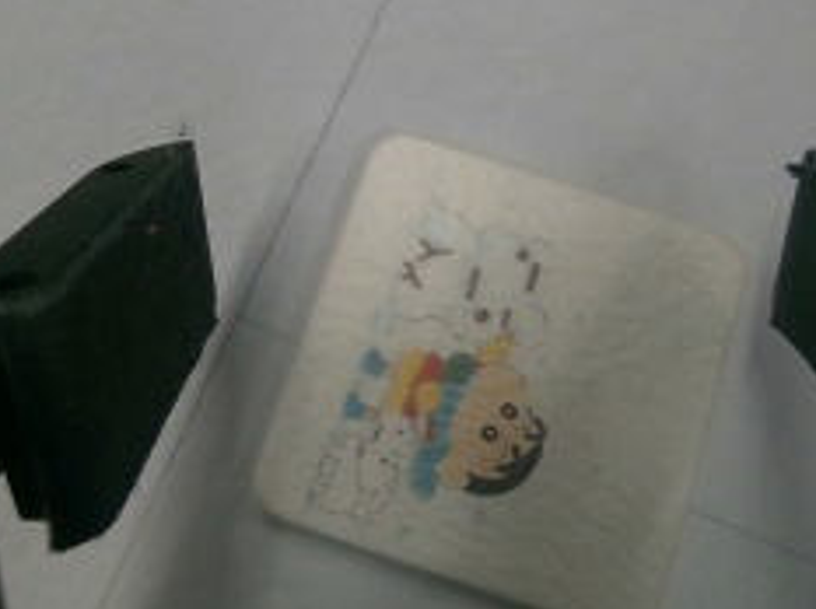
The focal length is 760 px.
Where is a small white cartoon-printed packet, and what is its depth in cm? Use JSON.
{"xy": [492, 414], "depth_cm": 10.5}
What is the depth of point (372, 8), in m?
0.122
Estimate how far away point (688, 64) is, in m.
0.121
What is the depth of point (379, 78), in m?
0.120
